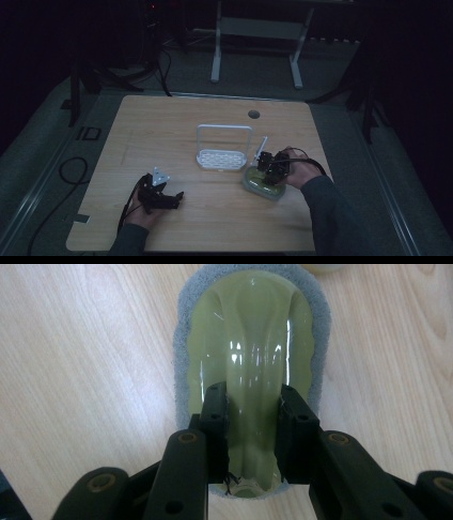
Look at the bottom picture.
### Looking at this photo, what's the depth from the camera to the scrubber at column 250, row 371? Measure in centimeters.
9.1 cm

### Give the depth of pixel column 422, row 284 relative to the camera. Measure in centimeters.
17.0 cm

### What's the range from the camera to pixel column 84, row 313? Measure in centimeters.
15.5 cm

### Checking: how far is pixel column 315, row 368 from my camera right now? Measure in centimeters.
13.3 cm

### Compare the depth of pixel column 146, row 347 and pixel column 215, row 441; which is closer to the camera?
pixel column 215, row 441

